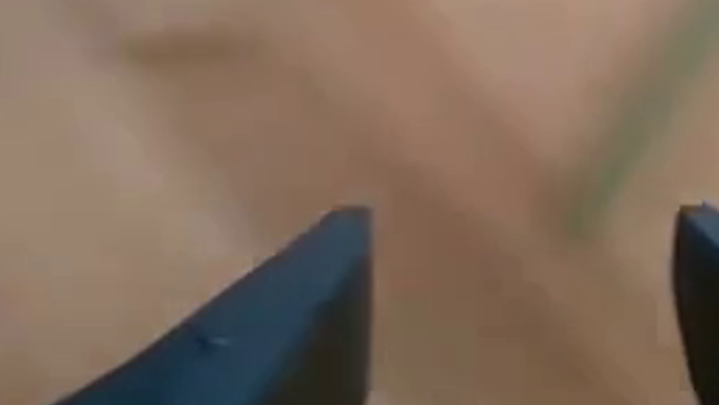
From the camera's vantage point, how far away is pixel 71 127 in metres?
0.17

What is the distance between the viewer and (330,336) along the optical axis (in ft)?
0.27

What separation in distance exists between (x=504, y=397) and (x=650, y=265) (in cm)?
3.9

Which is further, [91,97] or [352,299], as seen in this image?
[91,97]

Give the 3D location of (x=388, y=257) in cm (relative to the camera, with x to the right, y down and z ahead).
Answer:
(0.6, 1.0, 17.0)

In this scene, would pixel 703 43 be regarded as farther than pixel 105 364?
Yes

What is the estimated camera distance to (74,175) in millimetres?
164

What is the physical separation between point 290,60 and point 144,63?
0.03 metres

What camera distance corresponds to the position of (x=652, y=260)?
0.585ft

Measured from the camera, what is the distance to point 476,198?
17.4cm

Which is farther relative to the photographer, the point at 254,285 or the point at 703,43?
the point at 703,43

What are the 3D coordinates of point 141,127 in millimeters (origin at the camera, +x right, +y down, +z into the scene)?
(-38, -14, 167)

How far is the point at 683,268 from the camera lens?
0.333ft

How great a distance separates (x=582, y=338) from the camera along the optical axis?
6.84 inches

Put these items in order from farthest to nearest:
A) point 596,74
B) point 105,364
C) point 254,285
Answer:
point 596,74
point 105,364
point 254,285

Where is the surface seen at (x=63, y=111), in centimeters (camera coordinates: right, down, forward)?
(-5.1, -1.6, 16.5)

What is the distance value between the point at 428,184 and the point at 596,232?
35 millimetres

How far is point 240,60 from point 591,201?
73 millimetres

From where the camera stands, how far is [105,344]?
0.16m

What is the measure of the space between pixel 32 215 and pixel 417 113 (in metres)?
0.07

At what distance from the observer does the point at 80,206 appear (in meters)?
0.16

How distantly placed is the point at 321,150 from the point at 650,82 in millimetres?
70

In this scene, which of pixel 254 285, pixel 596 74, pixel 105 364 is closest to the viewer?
pixel 254 285
